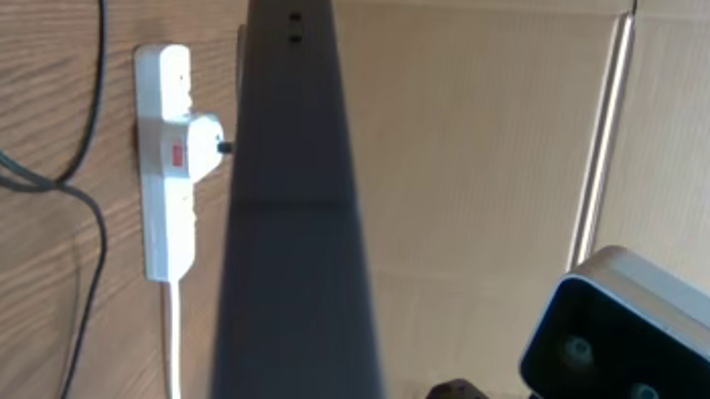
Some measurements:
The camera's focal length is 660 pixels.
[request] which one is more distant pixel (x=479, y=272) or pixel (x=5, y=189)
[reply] Pixel (x=479, y=272)
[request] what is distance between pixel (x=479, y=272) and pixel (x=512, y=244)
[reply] 0.062 m
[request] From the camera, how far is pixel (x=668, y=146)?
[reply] 0.862 m
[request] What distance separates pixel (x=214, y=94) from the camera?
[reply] 0.689 m
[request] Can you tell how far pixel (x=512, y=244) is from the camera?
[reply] 0.932 m
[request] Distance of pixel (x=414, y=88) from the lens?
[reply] 0.895 m
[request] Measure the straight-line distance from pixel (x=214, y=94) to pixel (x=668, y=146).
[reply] 0.571 m
